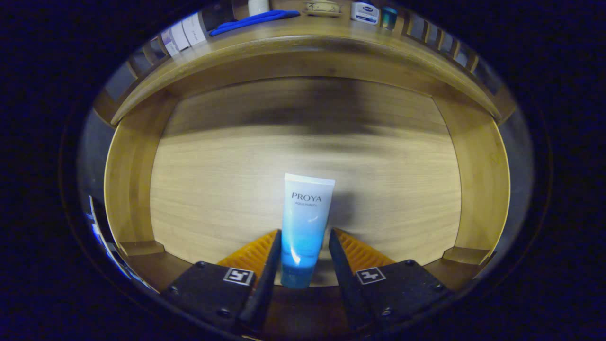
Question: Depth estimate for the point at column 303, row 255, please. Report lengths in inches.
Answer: Maybe 4.3 in.

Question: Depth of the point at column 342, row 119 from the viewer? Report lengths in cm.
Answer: I'd say 16.3 cm.

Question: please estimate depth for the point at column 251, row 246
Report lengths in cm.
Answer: It's 10.7 cm away.

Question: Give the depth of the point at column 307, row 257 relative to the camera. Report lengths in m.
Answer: Approximately 0.109 m.

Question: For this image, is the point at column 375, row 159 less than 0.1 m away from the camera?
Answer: no

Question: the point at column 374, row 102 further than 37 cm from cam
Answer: no

